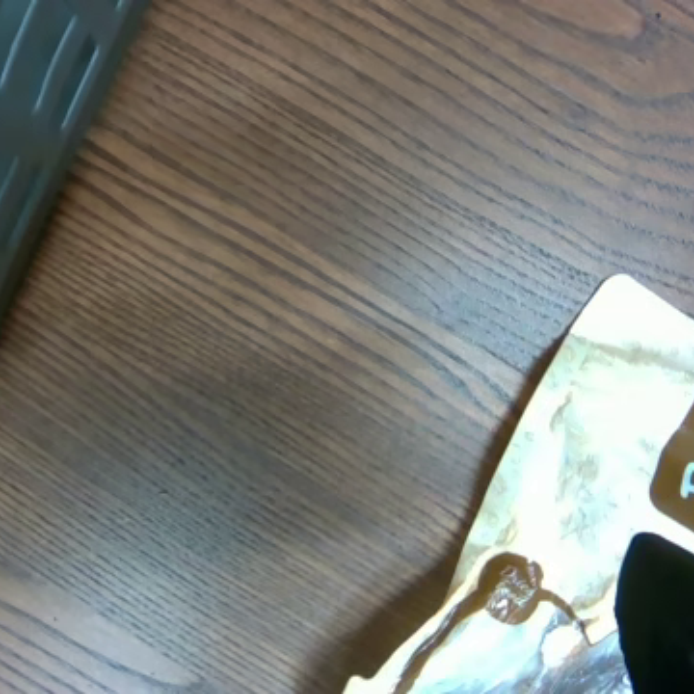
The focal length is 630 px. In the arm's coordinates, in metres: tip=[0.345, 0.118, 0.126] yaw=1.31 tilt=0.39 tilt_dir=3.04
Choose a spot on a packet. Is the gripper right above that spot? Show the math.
Packet: at (671, 444)
Where the gripper would land: (301, 417)
Offset right in the picture: about 0.119 m
Offset up in the picture: about -0.002 m
Picture right, in the arm's axes = (cos(yaw), sin(yaw)) = (cos(1.31), sin(1.31)) = (0.258, 0.966)
Picture up, in the arm's axes = (-sin(yaw), cos(yaw)) = (-0.966, 0.258)
Move = offset right * picture right + offset up * picture up = 0.119 * (0.258, 0.966) + (-0.002) * (-0.966, 0.258) = (0.033, 0.114) m
Target = tip + move = (0.345, 0.118) + (0.033, 0.114) = (0.378, 0.232) m
Length of the move = sqrt(0.033^2 + 0.114^2) = 0.119 m
Lined up (within 0.02 m)? 0.119 >= 0.02, so no
